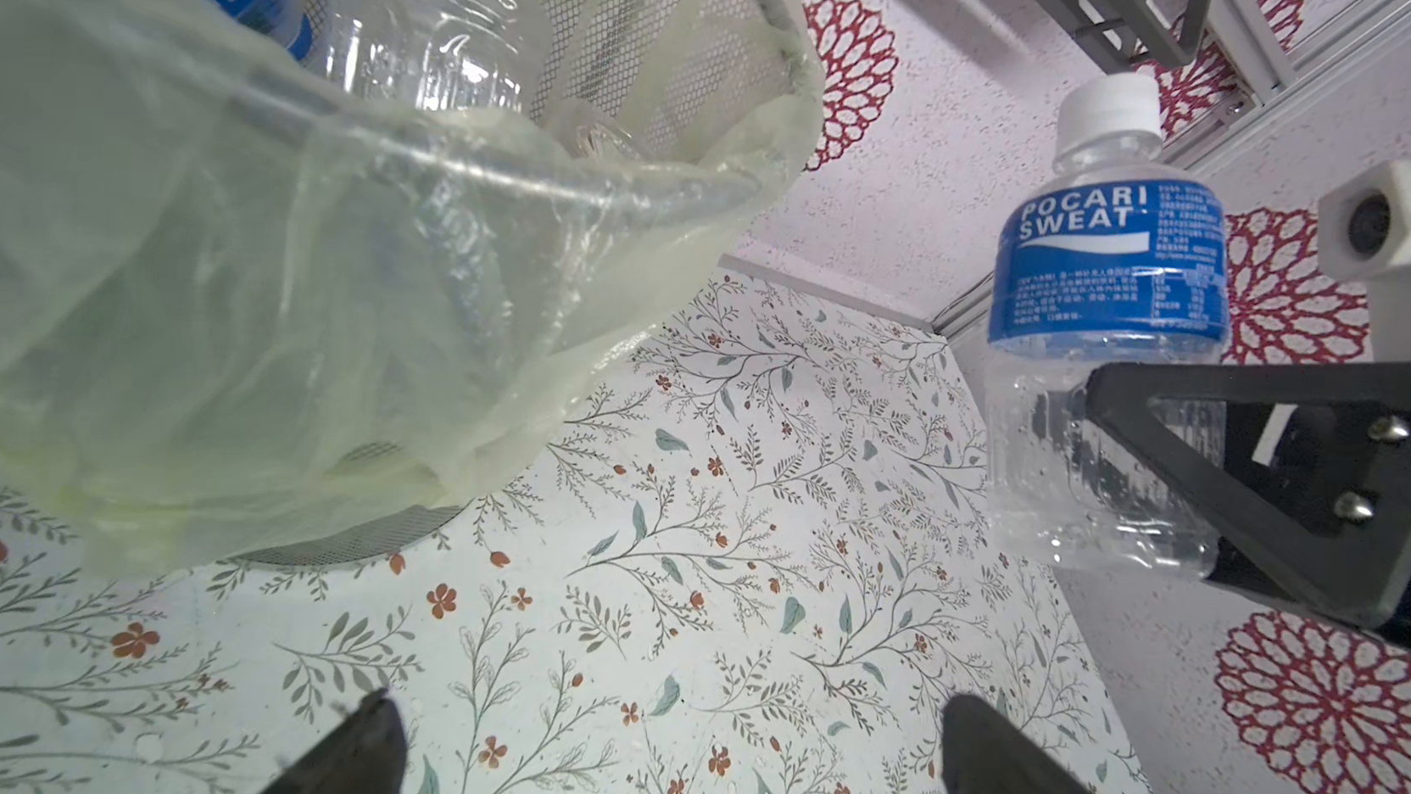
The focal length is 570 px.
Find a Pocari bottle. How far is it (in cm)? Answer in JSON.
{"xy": [1110, 275], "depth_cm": 17.0}
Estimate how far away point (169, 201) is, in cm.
8.3
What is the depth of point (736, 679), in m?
0.386
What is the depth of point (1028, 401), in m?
0.187
